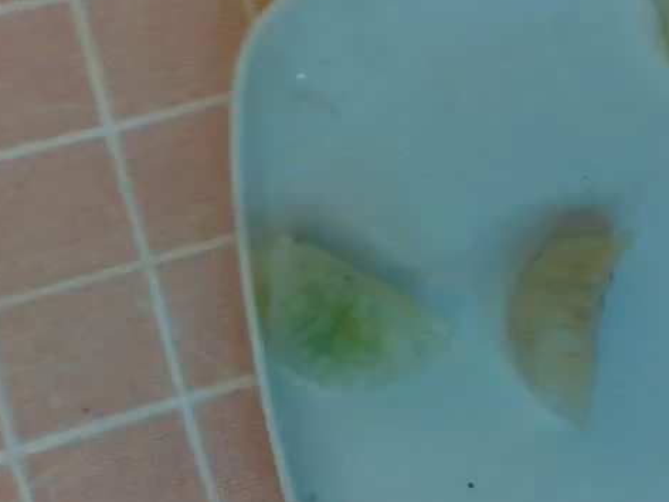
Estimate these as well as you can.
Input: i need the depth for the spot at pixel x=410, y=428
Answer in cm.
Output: 35.9cm, roughly.
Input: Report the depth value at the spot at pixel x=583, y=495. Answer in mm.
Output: About 372mm.
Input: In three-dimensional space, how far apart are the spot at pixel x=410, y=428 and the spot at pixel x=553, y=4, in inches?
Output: I'd say 5.1in.
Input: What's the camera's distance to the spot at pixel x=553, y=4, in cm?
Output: I'd estimate 38.0cm.
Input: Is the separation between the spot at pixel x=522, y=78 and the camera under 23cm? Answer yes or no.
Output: no
